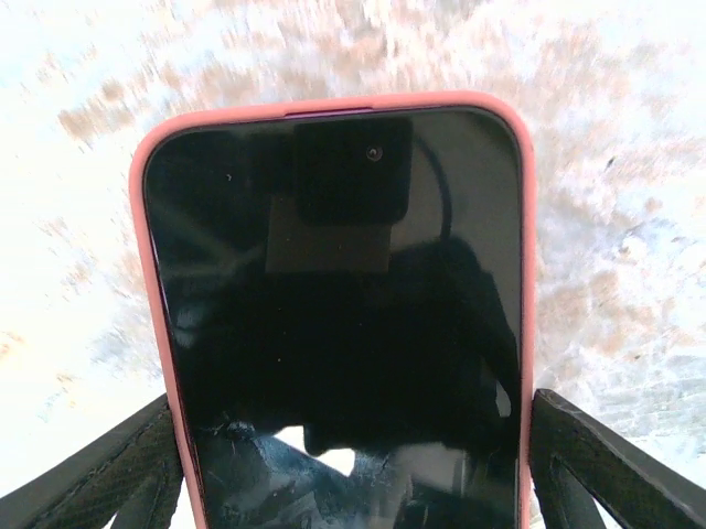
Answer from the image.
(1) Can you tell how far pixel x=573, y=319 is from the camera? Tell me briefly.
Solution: The z-distance from the camera to pixel x=573, y=319 is 11 cm.
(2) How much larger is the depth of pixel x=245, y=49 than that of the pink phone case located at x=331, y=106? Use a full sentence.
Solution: Seen from the camera, pixel x=245, y=49 lies further off than the pink phone case located at x=331, y=106 by about 2 cm.
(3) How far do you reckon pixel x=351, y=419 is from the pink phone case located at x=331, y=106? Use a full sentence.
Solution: A string stretched from pixel x=351, y=419 to the pink phone case located at x=331, y=106 would measure 6 cm.
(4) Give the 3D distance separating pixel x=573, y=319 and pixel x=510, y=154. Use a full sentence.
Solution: The segment joining pixel x=573, y=319 and pixel x=510, y=154 has a length of 5 cm.
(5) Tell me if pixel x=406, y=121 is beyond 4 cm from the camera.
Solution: Yes
